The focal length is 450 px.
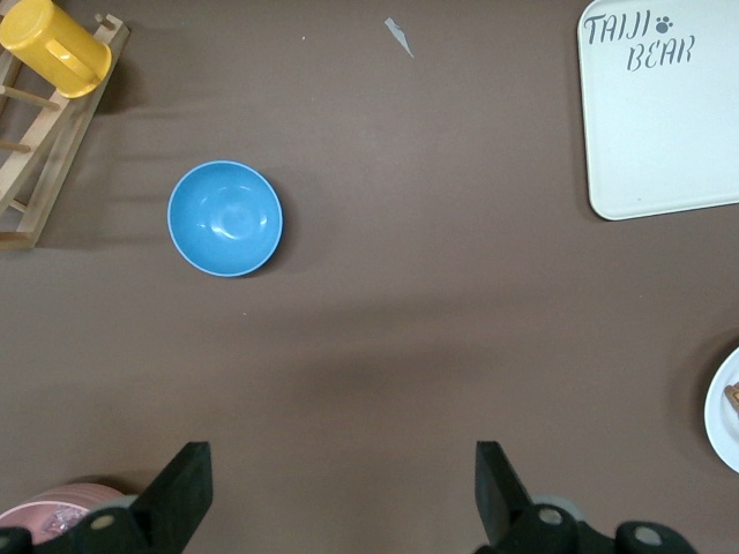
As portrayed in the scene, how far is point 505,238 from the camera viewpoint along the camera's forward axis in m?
0.574

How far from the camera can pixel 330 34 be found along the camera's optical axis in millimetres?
540

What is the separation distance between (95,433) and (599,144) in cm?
77.1

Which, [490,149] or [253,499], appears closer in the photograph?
[490,149]

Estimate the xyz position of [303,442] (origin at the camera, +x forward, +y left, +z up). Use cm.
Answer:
(61.2, 9.6, -22.0)

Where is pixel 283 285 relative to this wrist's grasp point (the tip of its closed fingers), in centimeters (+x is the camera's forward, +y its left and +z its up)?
(41.9, 10.6, 5.8)

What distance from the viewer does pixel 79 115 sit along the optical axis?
0.535 m

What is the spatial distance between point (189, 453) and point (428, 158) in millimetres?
487

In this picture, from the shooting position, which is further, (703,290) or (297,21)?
(703,290)

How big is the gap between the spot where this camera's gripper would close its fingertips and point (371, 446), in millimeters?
477

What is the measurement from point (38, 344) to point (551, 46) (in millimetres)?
765

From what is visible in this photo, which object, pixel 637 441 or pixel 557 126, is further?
pixel 637 441

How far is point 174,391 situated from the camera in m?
0.604

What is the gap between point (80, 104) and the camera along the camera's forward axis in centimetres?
52.0

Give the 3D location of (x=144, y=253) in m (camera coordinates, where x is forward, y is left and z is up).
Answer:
(0.578, 0.296, 0.037)

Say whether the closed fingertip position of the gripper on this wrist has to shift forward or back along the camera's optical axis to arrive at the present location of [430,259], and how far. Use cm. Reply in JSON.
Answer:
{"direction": "forward", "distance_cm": 41.3}

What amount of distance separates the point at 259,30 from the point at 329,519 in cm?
65.3

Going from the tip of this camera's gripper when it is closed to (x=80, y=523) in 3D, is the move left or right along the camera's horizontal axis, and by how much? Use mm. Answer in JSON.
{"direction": "left", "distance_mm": 57}

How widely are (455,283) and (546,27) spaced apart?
33.1cm

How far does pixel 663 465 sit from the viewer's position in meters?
0.617

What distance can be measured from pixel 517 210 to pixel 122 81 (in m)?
0.518

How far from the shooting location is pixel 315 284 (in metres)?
0.583

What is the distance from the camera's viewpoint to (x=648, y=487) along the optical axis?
24.46 inches

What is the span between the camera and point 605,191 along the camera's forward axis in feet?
1.848

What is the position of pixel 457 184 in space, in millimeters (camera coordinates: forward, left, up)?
(564, -107, 124)
